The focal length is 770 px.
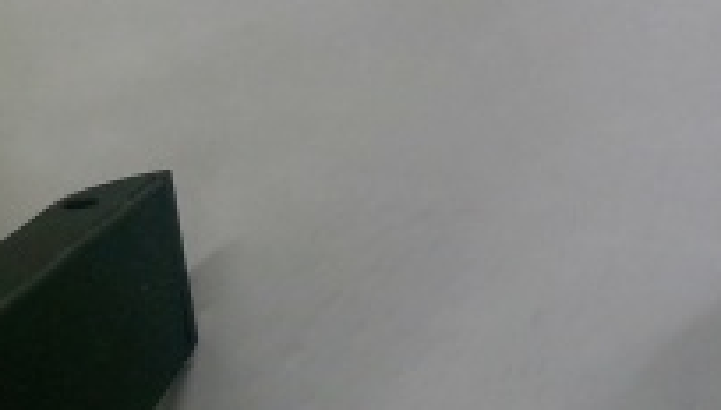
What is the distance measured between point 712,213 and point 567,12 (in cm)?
3.9

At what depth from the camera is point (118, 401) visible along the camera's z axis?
7.9 cm

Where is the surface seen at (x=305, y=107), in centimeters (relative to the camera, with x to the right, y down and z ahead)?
(-0.7, -1.4, 11.5)

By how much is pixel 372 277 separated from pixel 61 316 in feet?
0.136

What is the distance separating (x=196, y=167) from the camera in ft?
0.373

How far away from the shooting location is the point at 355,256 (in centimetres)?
10.5

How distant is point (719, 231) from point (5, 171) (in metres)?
0.100

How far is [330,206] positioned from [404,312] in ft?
0.061

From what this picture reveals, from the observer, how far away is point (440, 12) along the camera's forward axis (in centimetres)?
12.0

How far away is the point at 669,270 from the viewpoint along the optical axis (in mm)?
97

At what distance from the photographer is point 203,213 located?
0.362 ft

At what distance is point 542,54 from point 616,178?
0.076ft

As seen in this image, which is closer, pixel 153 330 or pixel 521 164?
pixel 153 330

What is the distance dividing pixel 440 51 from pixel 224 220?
40 mm

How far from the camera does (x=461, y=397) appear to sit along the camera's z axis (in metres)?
0.094

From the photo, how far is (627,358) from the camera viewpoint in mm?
93

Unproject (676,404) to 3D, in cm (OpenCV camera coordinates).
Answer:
(3.9, 2.5, 9.0)

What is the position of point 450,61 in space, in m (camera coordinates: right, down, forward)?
(0.014, -0.021, 0.116)

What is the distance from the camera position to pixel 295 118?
0.377ft

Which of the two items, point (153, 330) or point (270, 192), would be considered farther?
point (270, 192)
